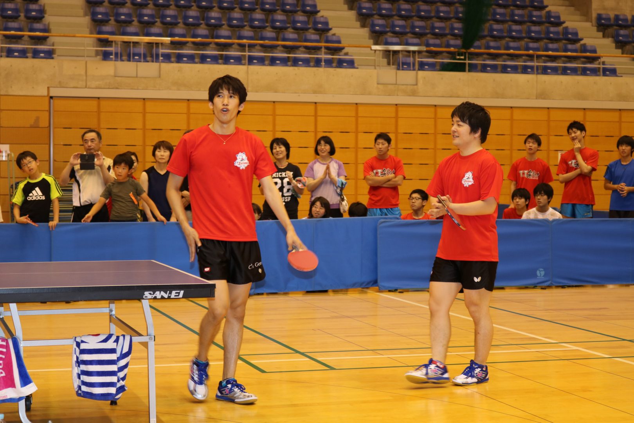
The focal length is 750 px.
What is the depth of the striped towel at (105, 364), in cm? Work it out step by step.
Edges: (111, 333), (111, 403)
True span ≈ 33.8 cm
Apparent span = 403 - 333 = 70 px
Distance = focal length × true span / apparent span = 750 × 33.8 / 70 = 362.1 cm
